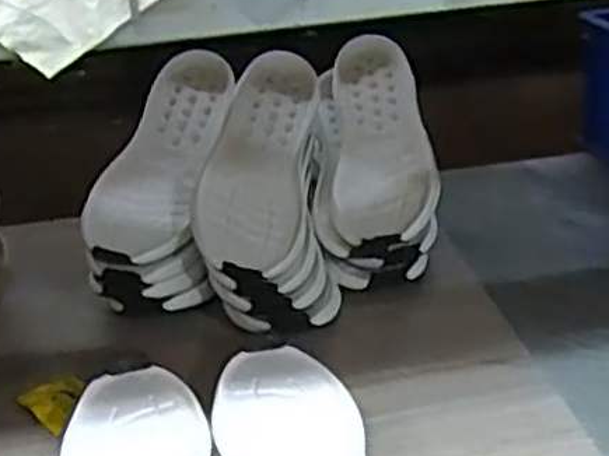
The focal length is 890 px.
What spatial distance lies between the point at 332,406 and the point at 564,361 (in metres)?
0.208

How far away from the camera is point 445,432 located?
665mm

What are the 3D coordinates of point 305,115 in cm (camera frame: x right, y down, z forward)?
(0.1, -11.5, 90.9)

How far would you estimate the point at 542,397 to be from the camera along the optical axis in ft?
2.288

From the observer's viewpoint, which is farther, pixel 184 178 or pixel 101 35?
pixel 184 178

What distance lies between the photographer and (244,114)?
2.923 feet

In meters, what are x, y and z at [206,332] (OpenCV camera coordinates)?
(-0.090, 0.096, 0.817)

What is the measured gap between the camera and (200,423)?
68.2 cm

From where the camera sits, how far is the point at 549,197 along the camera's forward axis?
1031mm

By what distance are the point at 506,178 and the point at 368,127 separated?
25.5 cm

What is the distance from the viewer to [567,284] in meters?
0.867

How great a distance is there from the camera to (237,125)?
0.883 meters

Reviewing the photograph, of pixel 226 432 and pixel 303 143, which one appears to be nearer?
pixel 226 432

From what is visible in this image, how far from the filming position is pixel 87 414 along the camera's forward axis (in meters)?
0.680

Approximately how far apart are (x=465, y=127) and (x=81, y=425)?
66.9 cm

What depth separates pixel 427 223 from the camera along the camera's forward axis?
33.83 inches

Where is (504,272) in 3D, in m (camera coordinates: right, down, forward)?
(0.201, 0.044, 0.888)

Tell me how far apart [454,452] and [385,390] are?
0.268ft

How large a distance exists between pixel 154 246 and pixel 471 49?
517mm

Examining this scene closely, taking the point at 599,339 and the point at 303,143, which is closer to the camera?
the point at 599,339

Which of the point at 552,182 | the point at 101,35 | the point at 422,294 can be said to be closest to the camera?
the point at 101,35

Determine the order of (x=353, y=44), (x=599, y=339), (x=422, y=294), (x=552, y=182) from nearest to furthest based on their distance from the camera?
(x=599, y=339), (x=422, y=294), (x=353, y=44), (x=552, y=182)

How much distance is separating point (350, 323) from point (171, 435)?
0.672ft
